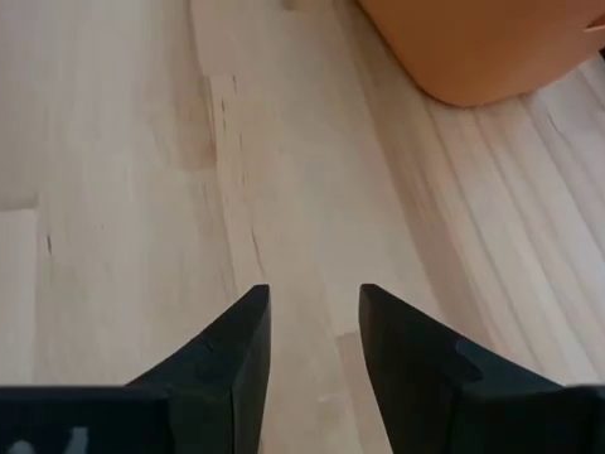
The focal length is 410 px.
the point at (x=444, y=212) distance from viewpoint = 26.8 cm
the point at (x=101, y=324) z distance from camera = 18.2 cm
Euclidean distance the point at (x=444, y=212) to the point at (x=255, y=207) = 12.4 cm
